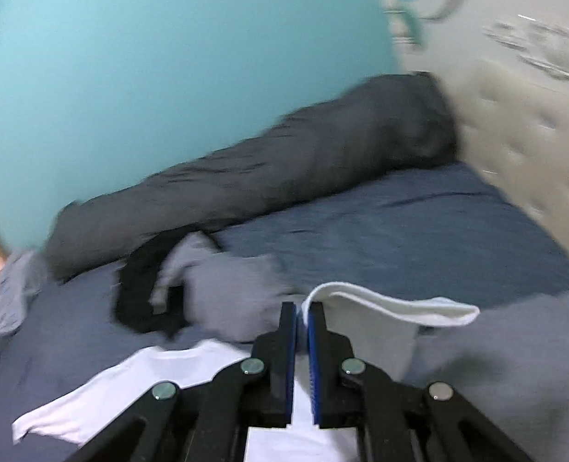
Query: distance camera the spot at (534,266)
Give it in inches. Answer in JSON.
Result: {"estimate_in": 15.8}
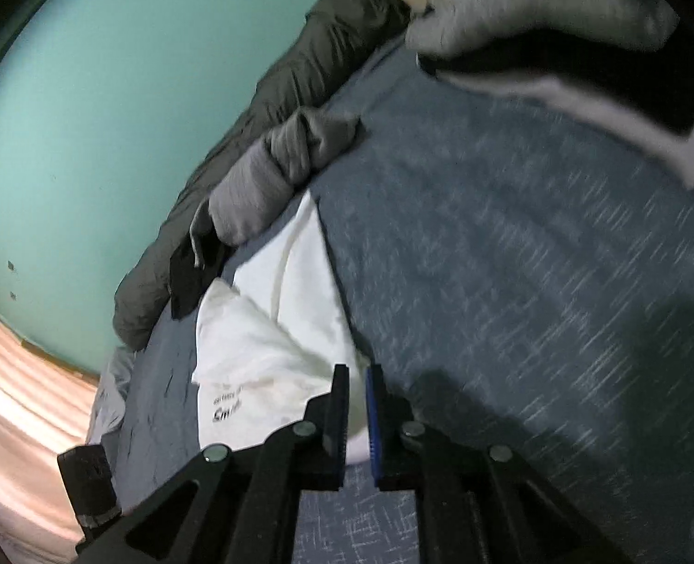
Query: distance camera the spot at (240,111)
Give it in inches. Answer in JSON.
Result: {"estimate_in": 37.4}
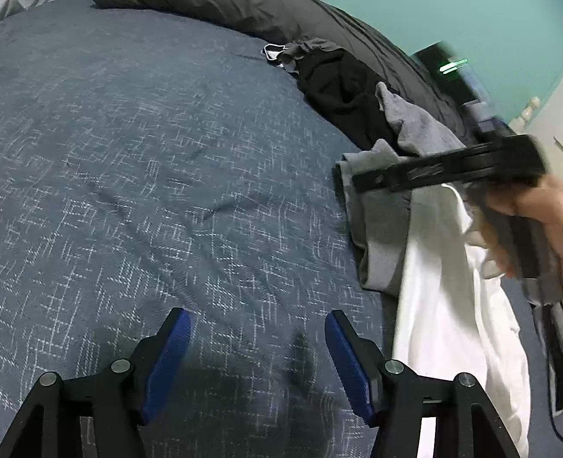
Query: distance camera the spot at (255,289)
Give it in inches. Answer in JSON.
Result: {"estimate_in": 6.3}
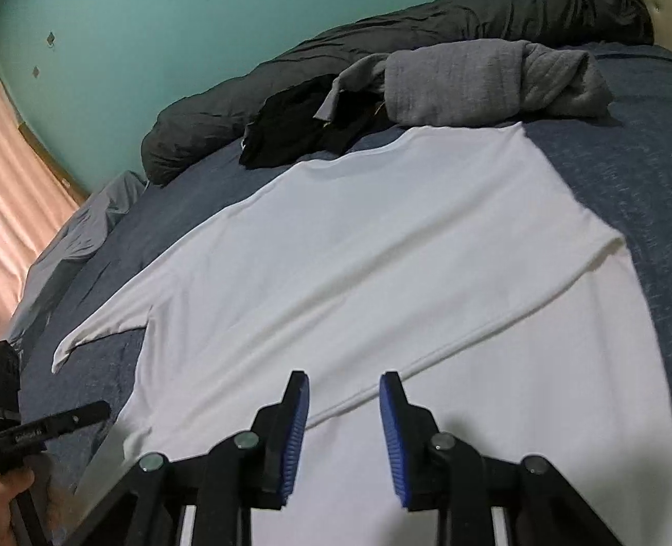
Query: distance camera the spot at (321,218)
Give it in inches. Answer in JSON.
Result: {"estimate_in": 14.4}
